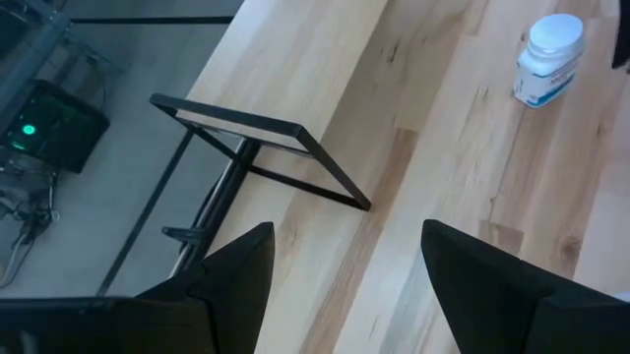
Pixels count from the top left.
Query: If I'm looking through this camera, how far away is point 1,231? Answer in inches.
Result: 99 in.
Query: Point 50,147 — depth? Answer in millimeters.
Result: 2250 mm.
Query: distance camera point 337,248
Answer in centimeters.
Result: 38 cm.
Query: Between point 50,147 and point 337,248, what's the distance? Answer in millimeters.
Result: 2708 mm.
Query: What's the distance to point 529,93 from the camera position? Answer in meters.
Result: 0.33 m.
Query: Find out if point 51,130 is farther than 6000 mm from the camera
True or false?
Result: False.
